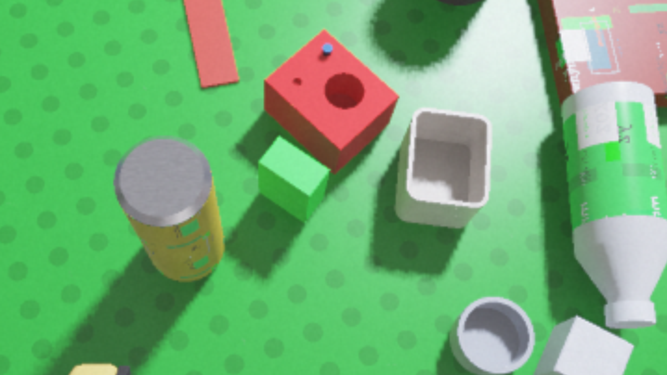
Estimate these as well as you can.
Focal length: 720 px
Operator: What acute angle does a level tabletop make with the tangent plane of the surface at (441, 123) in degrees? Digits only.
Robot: 89
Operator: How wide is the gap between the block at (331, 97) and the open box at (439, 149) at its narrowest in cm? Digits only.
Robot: 1.6
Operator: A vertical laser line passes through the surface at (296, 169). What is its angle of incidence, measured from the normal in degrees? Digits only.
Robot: 0
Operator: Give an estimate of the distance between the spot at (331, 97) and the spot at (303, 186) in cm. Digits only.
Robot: 10.0
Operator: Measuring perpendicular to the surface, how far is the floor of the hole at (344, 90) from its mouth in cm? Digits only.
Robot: 3.1
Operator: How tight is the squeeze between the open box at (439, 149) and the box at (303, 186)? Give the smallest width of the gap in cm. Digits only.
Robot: 5.3
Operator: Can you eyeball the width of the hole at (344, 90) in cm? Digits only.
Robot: 2.9
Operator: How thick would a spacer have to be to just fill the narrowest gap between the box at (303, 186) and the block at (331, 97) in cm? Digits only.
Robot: 2.0
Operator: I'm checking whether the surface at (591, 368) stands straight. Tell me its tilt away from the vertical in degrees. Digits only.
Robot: 90
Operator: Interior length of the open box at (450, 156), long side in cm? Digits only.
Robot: 6.4
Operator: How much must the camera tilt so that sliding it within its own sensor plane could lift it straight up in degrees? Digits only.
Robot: 68
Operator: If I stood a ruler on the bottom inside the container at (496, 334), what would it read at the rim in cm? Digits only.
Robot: 1.9
